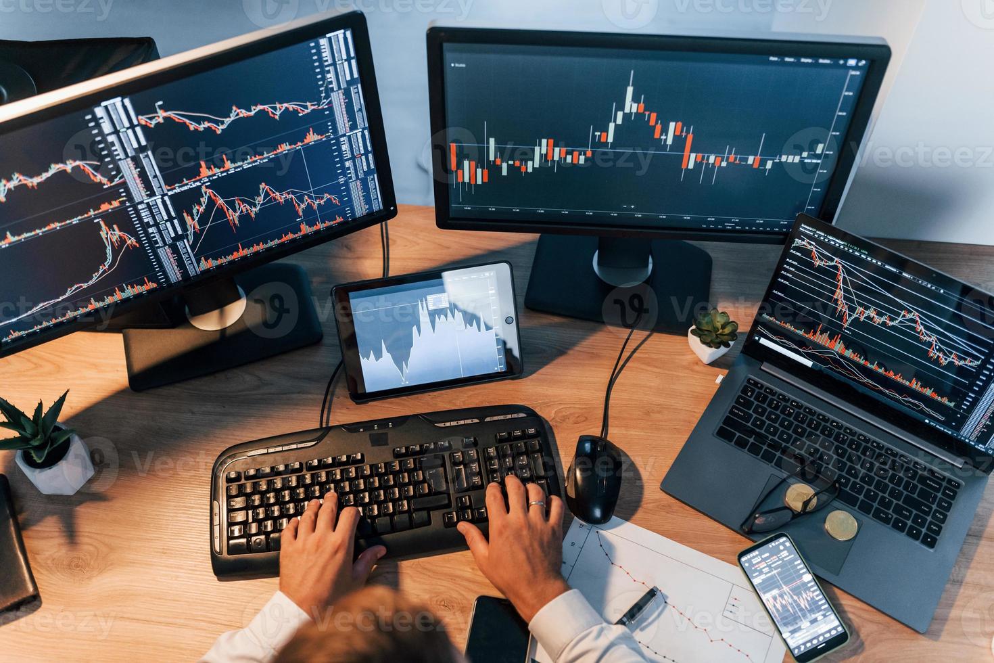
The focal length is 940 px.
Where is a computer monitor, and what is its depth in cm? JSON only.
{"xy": [642, 151], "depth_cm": 117.3}
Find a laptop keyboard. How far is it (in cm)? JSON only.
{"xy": [841, 461], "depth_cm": 118.2}
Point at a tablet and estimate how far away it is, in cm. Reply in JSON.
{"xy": [427, 330], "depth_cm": 123.6}
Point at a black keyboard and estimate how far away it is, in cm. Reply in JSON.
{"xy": [374, 480], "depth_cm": 116.3}
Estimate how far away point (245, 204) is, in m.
1.16
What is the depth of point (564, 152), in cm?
118.3
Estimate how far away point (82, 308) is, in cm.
115.2
